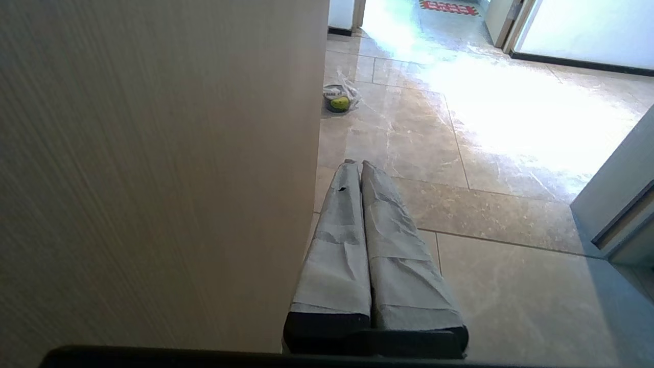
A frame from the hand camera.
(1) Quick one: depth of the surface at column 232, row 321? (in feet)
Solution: 1.2 ft or so.
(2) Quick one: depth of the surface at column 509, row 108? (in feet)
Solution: 6.1 ft or so.
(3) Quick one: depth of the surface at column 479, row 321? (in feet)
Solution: 2.9 ft or so.
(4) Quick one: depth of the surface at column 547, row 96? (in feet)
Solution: 6.6 ft or so.
